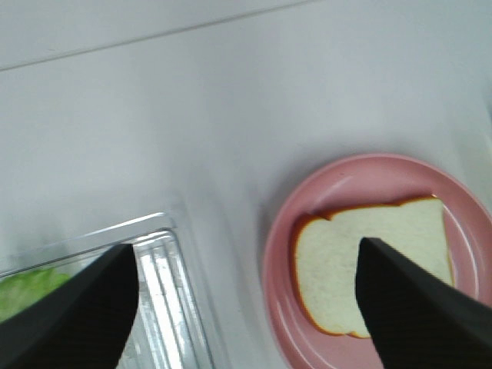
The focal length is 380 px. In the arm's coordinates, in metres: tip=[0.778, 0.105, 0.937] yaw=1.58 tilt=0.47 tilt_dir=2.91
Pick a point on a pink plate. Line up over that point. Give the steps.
Pink plate: pixel (373, 178)
Spot straight below the gripper: (210, 226)
Offset right in the image ≈ 0.142 m
Offset up in the image ≈ 0.043 m
Image right, in the arm's axes = (cos(yaw), sin(yaw)) = (cos(1.58), sin(1.58)) = (-0.009, 1.000)
Image up, in the arm's axes = (-sin(yaw), cos(yaw)) = (-1.000, -0.009)
Move = offset right * image right + offset up * image up = 0.142 * (-0.009, 1.000) + 0.043 * (-1.000, -0.009) = (-0.044, 0.142) m
Target = tip + move = (0.778, 0.105) + (-0.044, 0.142) = (0.734, 0.247) m
Length of the move = sqrt((-0.044)^2 + 0.142^2) = 0.149 m
Lined up already (within 0.02 m)? 0.149 >= 0.02, so no
